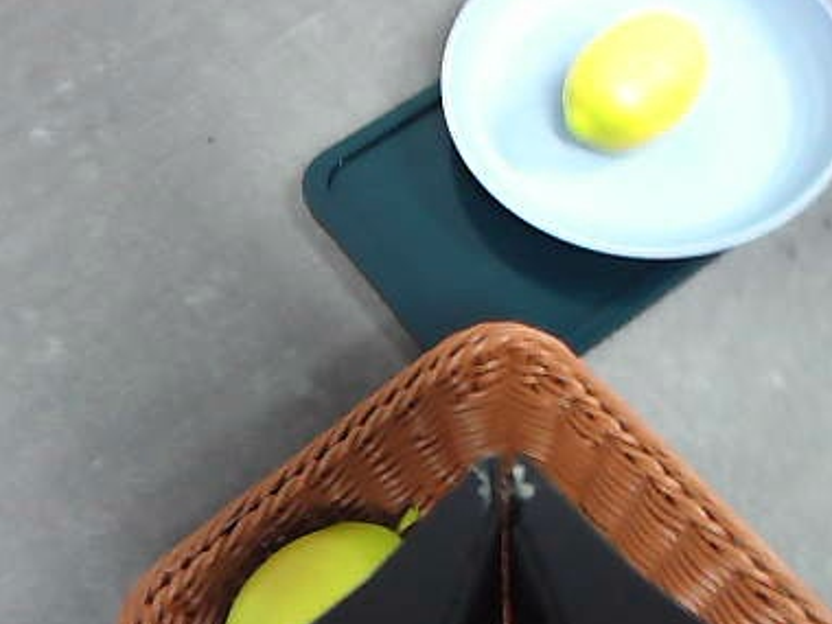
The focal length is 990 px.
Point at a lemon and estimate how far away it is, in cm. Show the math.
Position in the image: (636, 79)
Edge pixels: (578, 137), (691, 24)
Size in pixels = √((691 − 578)² + (137 − 24)²) = 160 px
Real size ≈ 7.4 cm
Distance = focal length × real size ÷ size in pixels = 990 × 7.4 ÷ 160 = 45.8 cm
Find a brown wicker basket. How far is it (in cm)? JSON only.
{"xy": [500, 388], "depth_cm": 40.1}
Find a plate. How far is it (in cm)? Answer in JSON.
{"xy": [763, 141], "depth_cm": 49.4}
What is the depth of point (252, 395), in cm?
45.3
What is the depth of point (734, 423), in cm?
43.5
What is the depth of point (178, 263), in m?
0.487
